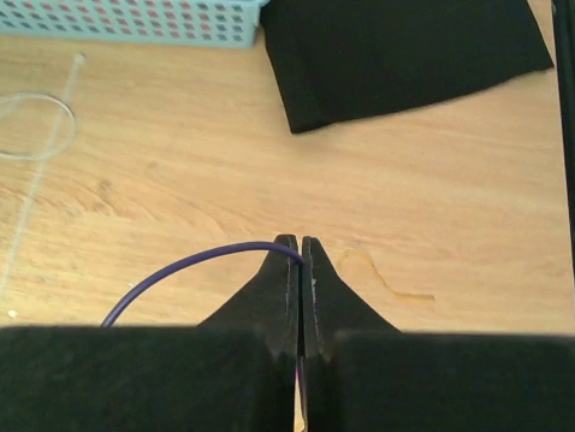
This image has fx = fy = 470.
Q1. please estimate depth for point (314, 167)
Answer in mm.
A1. Depth: 445 mm.

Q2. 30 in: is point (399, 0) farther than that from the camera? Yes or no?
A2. no

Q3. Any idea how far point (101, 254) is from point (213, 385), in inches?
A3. 16 in or so.

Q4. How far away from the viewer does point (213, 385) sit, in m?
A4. About 0.04 m.

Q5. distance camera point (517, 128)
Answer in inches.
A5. Around 19 in.

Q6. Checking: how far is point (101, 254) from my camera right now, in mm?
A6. It's roughly 410 mm from the lens.

